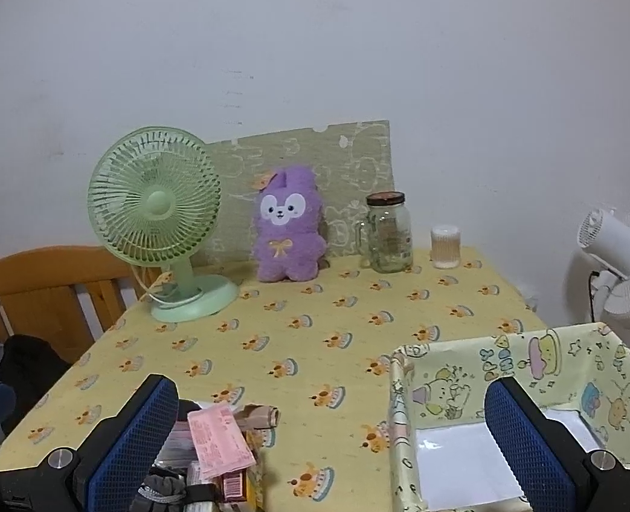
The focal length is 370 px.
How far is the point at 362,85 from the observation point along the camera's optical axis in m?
0.69

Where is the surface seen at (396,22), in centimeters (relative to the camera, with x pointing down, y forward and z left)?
(-47.7, 63.7, -15.9)

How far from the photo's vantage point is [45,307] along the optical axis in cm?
88.1

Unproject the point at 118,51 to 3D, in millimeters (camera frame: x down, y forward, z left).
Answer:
(-477, 682, 459)

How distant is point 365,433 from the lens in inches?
12.54

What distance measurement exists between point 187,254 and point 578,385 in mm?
560

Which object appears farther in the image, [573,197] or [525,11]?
[573,197]

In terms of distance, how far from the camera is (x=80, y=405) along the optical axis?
394mm

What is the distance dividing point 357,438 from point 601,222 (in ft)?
2.05

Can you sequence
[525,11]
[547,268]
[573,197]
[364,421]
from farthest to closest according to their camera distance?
[547,268], [573,197], [525,11], [364,421]

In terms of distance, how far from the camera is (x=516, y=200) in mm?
730

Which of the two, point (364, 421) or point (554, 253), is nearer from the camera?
point (364, 421)

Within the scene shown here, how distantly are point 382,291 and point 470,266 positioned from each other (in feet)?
0.64

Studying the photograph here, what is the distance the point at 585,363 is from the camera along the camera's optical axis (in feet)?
0.83

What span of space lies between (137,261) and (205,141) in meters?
0.33

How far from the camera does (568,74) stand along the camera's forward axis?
0.62 metres

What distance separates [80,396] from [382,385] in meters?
0.40

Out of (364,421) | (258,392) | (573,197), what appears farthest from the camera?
(573,197)

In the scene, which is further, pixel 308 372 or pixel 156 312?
pixel 156 312

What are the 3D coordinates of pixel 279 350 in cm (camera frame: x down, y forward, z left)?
(12.4, 48.1, 4.7)

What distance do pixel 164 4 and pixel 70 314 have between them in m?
0.83

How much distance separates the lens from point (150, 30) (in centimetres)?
66.6

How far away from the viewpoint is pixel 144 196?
0.50 metres
